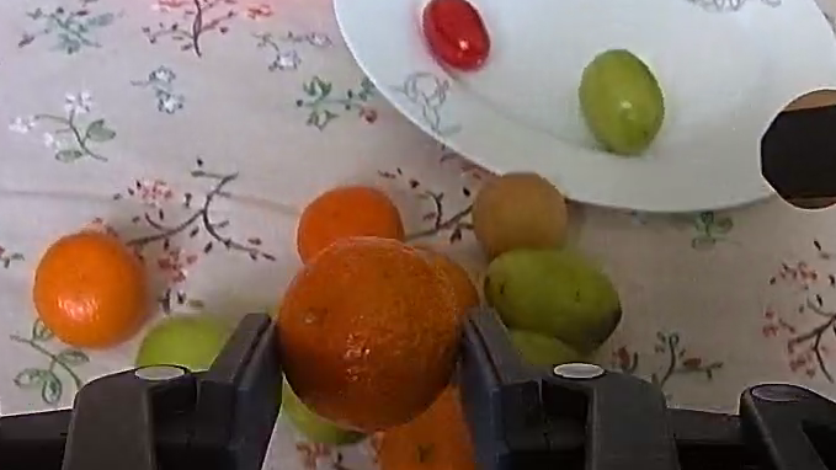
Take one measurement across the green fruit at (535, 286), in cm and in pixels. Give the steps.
Physical size ~ 3.8 cm
Edge pixels: (486, 268), (620, 318)
Size in pixels = sqrt((620 - 486)**2 + (318 - 268)**2) = 143 px
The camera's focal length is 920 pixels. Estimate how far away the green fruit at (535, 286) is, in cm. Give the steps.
Distance = focal length * physical size / size in pixels = 920 * 3.8 / 143 = 24.4 cm
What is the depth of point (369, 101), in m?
0.318
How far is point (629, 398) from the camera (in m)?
0.096
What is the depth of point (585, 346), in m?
0.229
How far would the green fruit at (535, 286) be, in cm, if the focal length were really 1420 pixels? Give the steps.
Distance = focal length * physical size / size in pixels = 1420 * 3.8 / 143 = 37.7 cm
